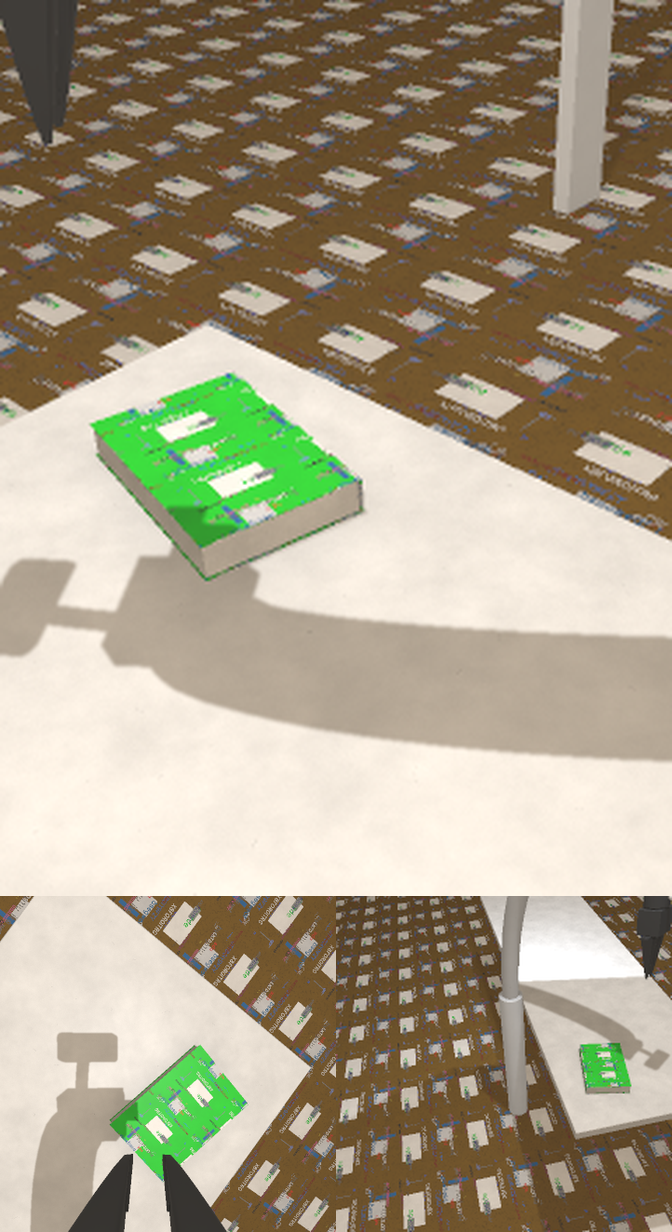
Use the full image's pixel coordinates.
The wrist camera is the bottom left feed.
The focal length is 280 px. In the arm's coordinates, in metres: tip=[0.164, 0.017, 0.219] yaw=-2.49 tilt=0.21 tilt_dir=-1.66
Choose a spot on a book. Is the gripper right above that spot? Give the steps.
Book: pixel (179, 1111)
Where the gripper would land: (120, 1087)
Error right in the image: about 0.088 m
Error up in the image: about -0.035 m
Image right, in the arm's axes = (cos(yaw), sin(yaw)) = (cos(-2.49), sin(-2.49)) = (-0.795, -0.606)
Image up, in the arm's axes = (-sin(yaw), cos(yaw)) = (0.606, -0.795)
Move = error right * image right + error up * image up = 0.088 * (-0.795, -0.606) + (-0.035) * (0.606, -0.795) = (-0.091, -0.026) m
Target = tip + move = (0.164, 0.017) + (-0.091, -0.026) = (0.073, -0.009) m
Distance to move = sqrt((-0.091)^2 + (-0.026)^2) = 0.095 m
Lined up (within 0.02 m)? 0.095 >= 0.02, so no
